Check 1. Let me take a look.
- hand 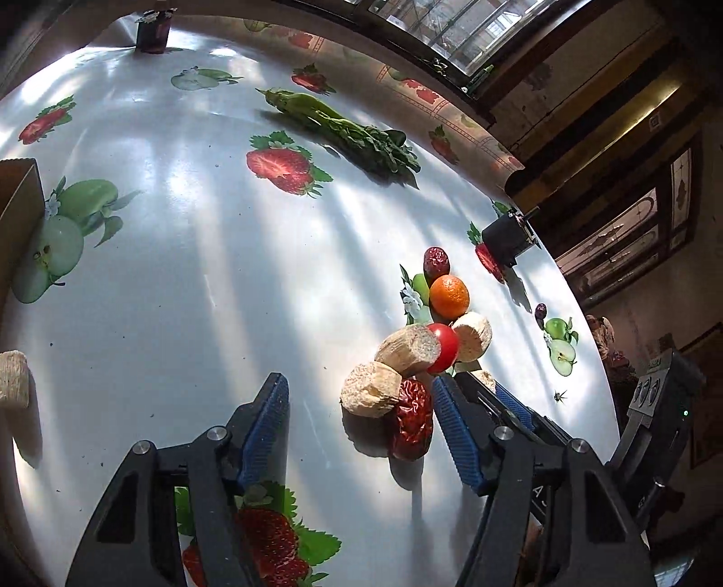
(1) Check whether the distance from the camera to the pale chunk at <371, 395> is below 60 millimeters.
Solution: no
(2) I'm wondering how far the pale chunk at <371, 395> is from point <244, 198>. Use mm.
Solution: about 144 millimeters
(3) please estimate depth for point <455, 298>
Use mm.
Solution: about 198 millimeters
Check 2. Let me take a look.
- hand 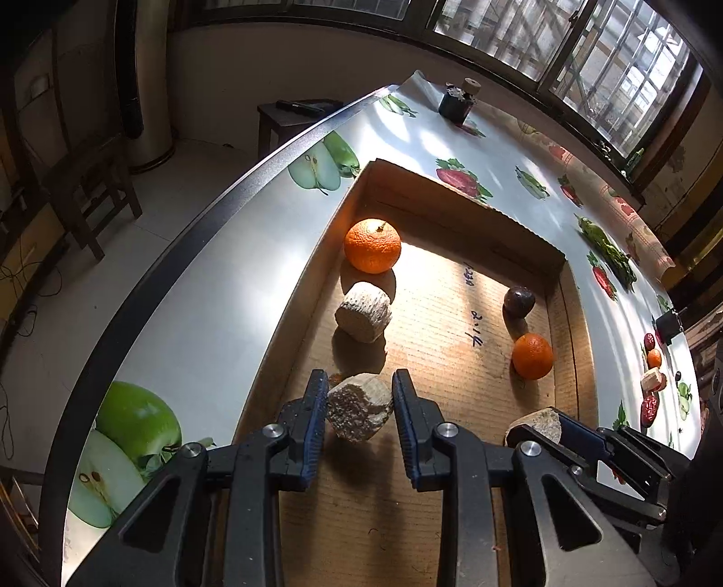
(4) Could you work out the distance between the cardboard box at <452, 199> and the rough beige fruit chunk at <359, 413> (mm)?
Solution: about 177 millimeters
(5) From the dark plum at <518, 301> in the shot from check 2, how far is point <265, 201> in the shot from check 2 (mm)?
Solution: about 193 millimeters
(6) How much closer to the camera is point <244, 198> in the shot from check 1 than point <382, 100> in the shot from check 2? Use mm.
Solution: 175 millimeters
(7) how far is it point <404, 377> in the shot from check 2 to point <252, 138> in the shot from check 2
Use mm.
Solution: about 1657 millimeters
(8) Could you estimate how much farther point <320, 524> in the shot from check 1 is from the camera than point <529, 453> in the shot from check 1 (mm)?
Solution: about 40 millimeters
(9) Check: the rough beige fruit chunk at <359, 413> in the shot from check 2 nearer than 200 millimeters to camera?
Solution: yes
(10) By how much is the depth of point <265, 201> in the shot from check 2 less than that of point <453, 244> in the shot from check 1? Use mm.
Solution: 121 millimeters
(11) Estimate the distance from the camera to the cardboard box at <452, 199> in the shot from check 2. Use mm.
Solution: about 204 millimeters
